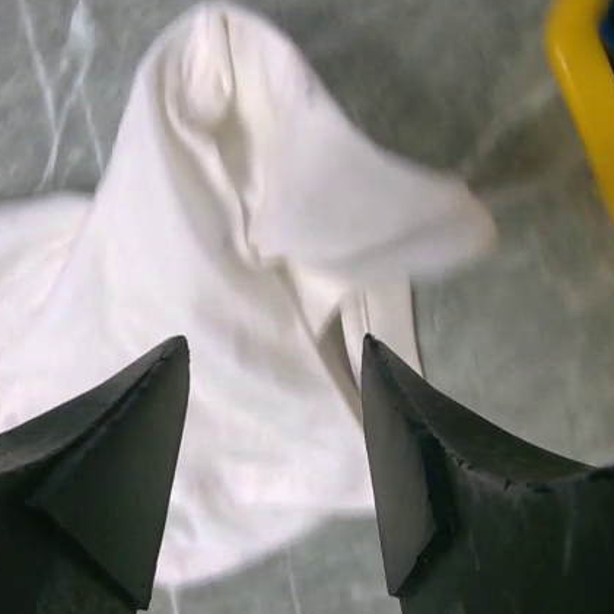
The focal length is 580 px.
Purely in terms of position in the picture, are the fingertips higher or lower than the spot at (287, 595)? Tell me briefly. The fingertips are higher in the picture.
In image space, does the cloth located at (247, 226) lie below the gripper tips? No.
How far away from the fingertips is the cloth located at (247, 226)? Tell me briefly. Around 80 mm, I'd say.
